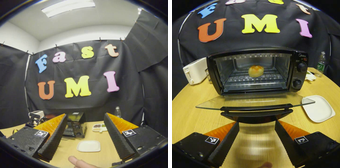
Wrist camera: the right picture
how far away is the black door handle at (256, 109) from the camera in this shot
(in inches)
4.6 inches
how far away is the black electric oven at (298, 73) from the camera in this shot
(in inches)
8.7 inches
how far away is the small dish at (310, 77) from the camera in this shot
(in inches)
14.4 inches
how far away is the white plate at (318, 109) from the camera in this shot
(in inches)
8.1 inches
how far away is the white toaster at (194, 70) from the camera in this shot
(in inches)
13.3 inches
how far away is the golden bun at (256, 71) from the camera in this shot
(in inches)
11.6 inches
